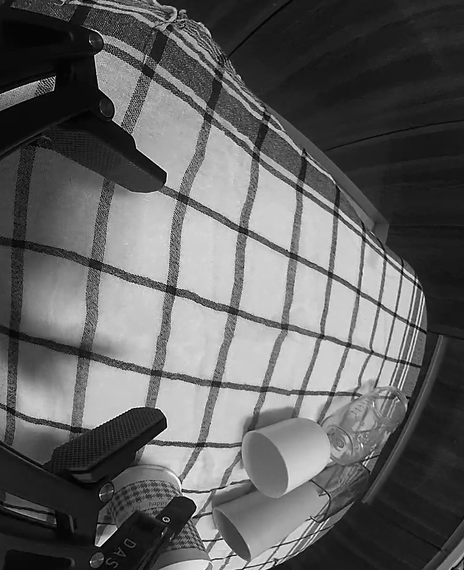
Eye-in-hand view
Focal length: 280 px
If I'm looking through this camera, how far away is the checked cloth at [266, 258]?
8.4 inches
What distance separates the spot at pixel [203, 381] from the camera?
7.9 inches
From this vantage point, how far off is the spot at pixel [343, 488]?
10.2 inches
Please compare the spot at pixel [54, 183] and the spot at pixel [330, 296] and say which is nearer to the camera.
The spot at pixel [54, 183]
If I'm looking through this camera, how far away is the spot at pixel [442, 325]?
25.6 inches
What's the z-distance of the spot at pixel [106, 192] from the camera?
5.8 inches
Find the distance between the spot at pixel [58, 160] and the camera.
5.0 inches
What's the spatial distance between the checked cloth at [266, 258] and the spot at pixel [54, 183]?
6.3 inches
